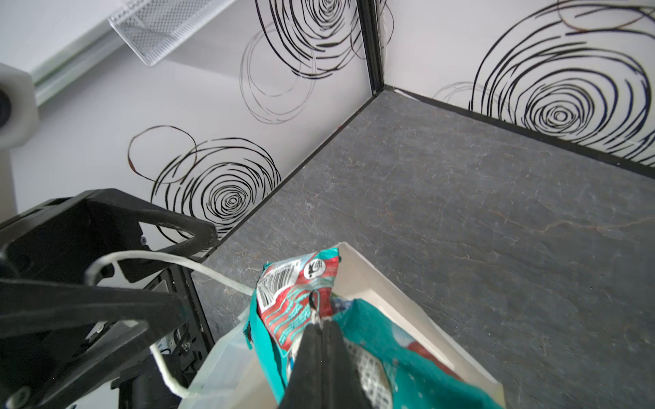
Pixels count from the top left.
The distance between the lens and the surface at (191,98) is 17.6 in.
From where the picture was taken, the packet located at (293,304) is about 4.3 in away.
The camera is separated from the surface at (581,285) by 12.3 in.
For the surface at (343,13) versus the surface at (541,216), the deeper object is the surface at (343,13).
